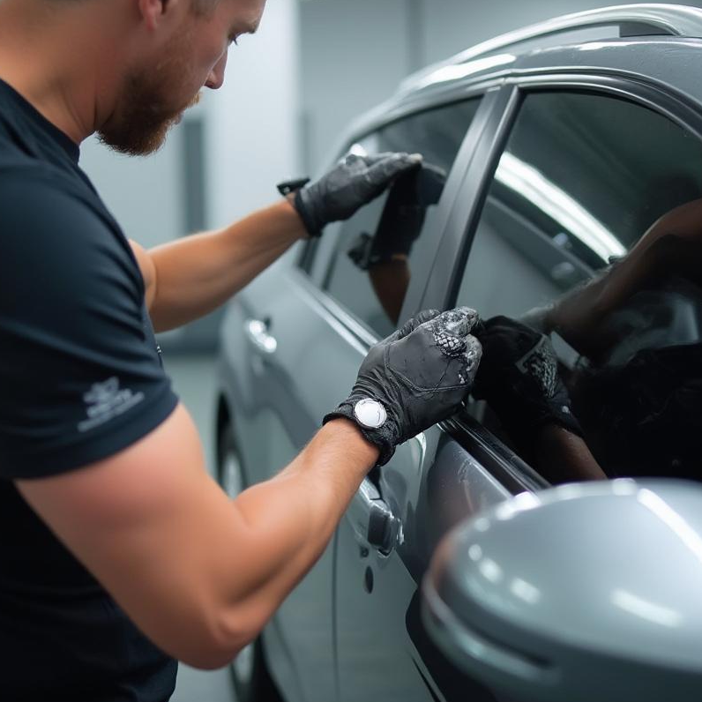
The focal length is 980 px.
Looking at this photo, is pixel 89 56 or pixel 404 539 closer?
pixel 89 56

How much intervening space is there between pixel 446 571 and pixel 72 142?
656mm

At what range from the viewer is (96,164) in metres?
7.65

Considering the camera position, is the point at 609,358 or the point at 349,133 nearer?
the point at 609,358

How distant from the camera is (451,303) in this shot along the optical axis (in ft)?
4.93

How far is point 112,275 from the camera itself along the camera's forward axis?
0.87 m

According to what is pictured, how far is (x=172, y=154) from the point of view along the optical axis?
25.5 feet

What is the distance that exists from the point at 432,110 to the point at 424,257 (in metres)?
0.50

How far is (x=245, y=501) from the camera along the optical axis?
1026 mm

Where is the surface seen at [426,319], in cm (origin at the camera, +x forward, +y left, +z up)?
(142, -11, 5)

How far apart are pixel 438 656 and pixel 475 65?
45.6 inches

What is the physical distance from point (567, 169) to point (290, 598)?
1.00 meters

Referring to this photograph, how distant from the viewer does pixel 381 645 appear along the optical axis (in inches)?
51.5

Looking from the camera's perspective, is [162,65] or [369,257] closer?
[162,65]

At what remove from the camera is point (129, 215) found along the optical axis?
25.4ft

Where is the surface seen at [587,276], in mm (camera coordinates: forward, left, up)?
(1264, -308, 97)

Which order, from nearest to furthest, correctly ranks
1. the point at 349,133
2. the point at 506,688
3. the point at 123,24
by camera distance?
1. the point at 506,688
2. the point at 123,24
3. the point at 349,133

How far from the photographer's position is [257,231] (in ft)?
7.00

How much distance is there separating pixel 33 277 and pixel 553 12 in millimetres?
11537

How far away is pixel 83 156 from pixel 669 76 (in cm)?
704

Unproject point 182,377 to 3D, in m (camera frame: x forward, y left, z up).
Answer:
(6.82, 1.17, -0.18)

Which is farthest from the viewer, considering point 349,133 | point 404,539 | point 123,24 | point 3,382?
point 349,133

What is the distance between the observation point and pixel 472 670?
0.72 meters
